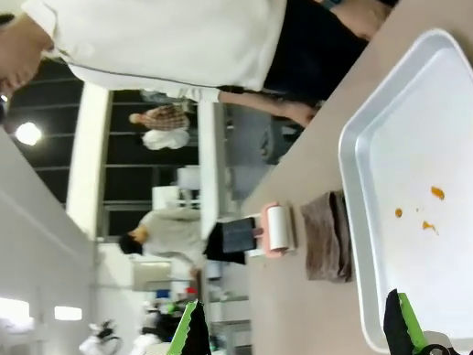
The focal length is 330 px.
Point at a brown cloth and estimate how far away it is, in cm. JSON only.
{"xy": [328, 259], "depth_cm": 58.5}
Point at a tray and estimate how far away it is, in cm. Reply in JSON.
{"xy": [426, 133], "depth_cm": 35.6}
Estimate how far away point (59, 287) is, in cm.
384.8
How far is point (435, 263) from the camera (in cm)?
34.5
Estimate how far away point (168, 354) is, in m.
0.103
